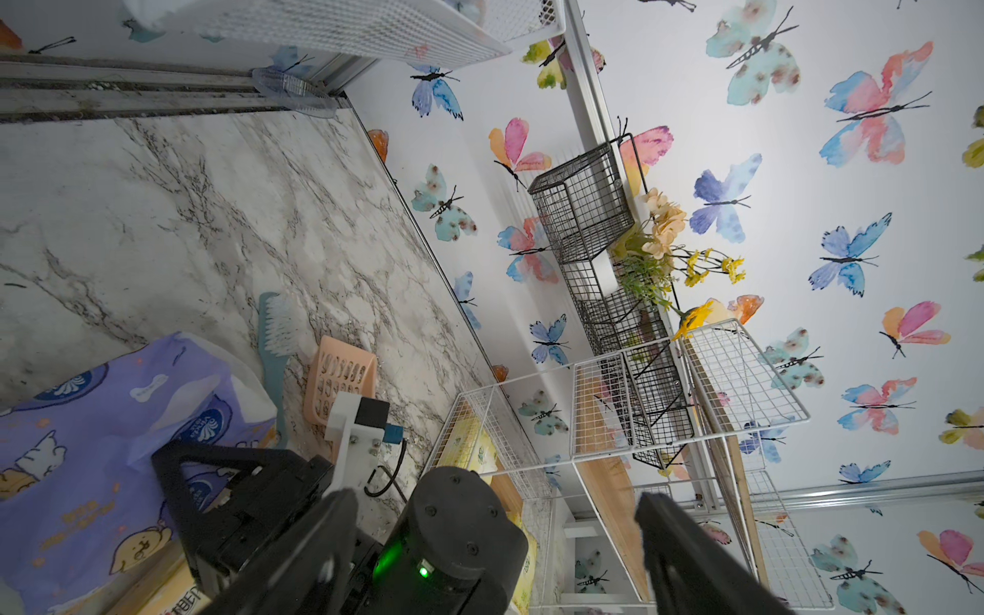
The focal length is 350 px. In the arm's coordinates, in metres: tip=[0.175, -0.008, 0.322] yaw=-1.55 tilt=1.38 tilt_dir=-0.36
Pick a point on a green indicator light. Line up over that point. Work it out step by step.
Green indicator light: at (423, 571)
Going straight down, the gripper lands at: (81, 560)
Offset right in the image: about 0.059 m
Offset up in the image: about -0.008 m
Image right, in the arm's axes = (cos(yaw), sin(yaw)) = (cos(-1.55), sin(-1.55)) = (0.021, -1.000)
Image up, in the arm's axes = (-sin(yaw), cos(yaw)) = (1.000, 0.021)
Move = offset right * image right + offset up * image up = 0.059 * (0.021, -1.000) + (-0.008) * (1.000, 0.021) = (-0.007, -0.059) m
New position = tip + move = (0.175, -0.008) + (-0.007, -0.059) = (0.168, -0.067) m
Distance to move = sqrt((-0.007)^2 + (-0.059)^2) = 0.059 m
Lined up before moving (within 0.02 m)? 0.059 >= 0.02, so no
